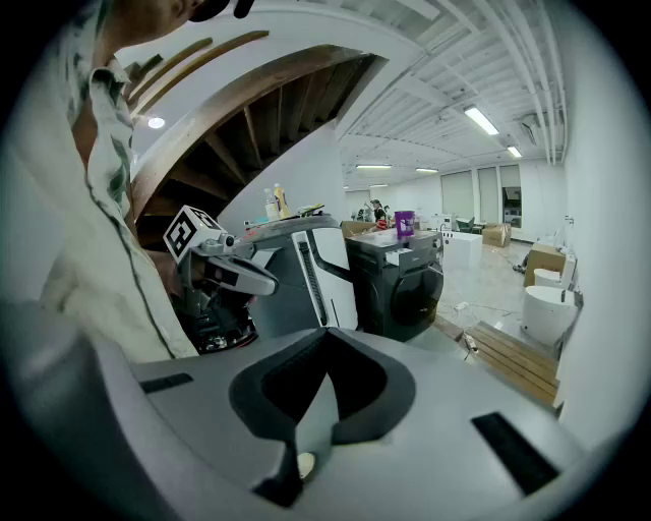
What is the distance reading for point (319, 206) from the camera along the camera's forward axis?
3.197 feet

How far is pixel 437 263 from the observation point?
3.370ft

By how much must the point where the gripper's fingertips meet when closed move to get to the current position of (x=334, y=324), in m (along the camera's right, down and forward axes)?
(0.043, 0.385, 0.839)

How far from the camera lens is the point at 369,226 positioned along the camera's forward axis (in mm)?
2035

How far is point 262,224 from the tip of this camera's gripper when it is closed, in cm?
83.7

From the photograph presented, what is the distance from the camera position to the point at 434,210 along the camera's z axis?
518.4cm

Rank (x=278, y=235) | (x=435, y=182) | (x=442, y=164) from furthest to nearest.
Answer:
(x=435, y=182) → (x=442, y=164) → (x=278, y=235)

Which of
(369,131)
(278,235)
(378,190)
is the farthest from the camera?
(378,190)

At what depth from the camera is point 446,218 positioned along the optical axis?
5.075 meters

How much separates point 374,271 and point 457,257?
3.220 metres

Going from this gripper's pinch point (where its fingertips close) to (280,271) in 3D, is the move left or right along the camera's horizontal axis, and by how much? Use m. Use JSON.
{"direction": "left", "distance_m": 0.237}

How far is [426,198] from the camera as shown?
5347 mm

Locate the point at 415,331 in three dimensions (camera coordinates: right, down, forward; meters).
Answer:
(0.756, 0.649, 1.154)

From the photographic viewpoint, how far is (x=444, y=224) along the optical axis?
5.163 m

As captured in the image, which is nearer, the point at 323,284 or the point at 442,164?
the point at 323,284

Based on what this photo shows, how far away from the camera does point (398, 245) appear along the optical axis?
2.930 feet

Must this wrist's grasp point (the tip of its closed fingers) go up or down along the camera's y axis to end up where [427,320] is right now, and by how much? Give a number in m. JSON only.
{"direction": "down", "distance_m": 0.515}

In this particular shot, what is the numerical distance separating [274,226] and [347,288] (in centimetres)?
60.5

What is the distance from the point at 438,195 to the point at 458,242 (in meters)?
3.339

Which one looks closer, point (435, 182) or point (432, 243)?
point (432, 243)

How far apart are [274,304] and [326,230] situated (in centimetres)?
49.8

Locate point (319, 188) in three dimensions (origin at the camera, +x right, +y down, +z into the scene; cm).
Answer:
(-12.9, -100.2, 214.2)

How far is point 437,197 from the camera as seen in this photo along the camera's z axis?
505.2cm

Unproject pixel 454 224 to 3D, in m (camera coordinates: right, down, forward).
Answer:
(4.812, -1.243, 4.850)

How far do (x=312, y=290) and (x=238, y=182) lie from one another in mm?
1613

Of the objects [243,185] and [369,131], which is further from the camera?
[369,131]

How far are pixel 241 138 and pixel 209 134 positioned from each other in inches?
14.40
